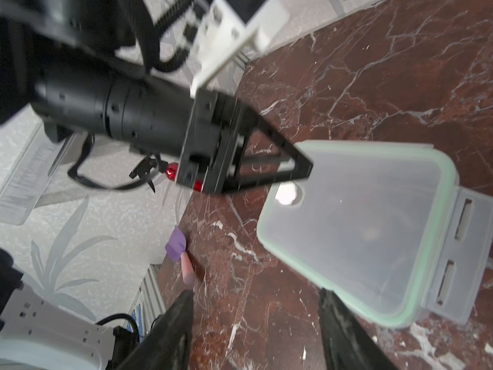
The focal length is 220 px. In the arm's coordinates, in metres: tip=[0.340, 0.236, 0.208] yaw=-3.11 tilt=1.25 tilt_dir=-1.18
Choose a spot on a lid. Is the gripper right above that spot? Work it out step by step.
Lid: at (358, 233)
Going straight down, the gripper lands at: (385, 321)
Gap right in the picture ≈ -0.004 m
Gap up in the picture ≈ 0.065 m
Picture right, in the arm's axes = (cos(yaw), sin(yaw)) = (cos(-3.11), sin(-3.11)) = (-1.000, -0.032)
Picture up, in the arm's axes = (-sin(yaw), cos(yaw)) = (0.032, -1.000)
Move = gap right × picture right + gap up × picture up = -0.004 × (-1.000, -0.032) + 0.065 × (0.032, -1.000) = (0.006, -0.065) m
Target = tip + move = (0.340, 0.236) + (0.006, -0.065) = (0.346, 0.171) m
Distance to move = √(0.006² + (-0.065)²) = 0.065 m
Lined up (within 0.02 m)? 0.065 ≥ 0.02, so no
